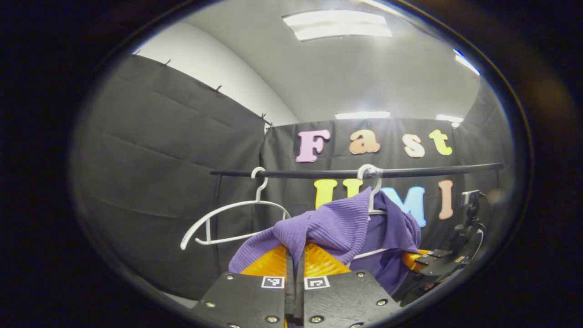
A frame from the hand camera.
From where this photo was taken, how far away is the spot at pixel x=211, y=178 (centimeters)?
85.7 centimeters.
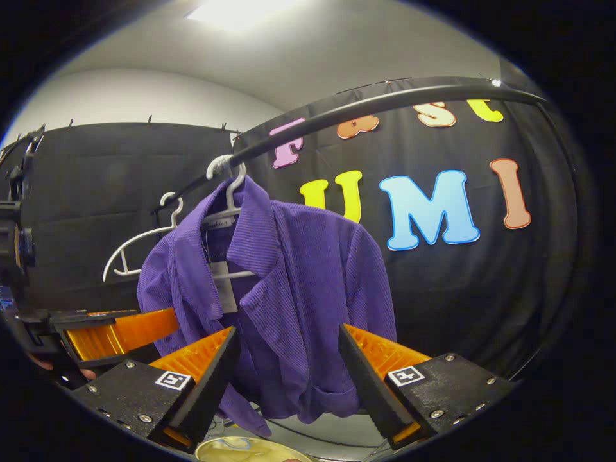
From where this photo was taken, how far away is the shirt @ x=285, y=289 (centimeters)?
23.5 centimeters.
